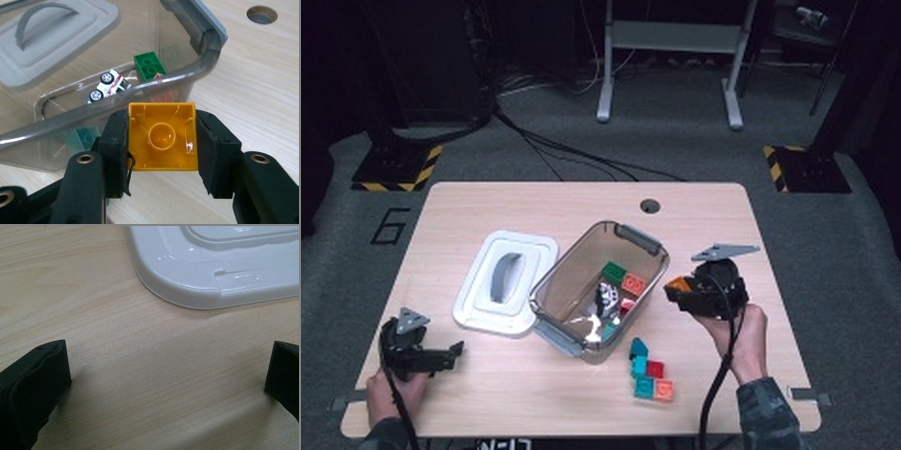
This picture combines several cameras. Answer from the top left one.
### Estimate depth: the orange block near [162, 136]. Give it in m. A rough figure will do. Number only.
0.10

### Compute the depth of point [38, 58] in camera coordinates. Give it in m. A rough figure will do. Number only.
0.33

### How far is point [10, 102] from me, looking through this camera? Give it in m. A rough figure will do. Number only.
0.30

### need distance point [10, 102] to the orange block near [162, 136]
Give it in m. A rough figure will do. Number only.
0.30

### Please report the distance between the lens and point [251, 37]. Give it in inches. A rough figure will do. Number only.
13

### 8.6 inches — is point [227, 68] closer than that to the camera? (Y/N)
N

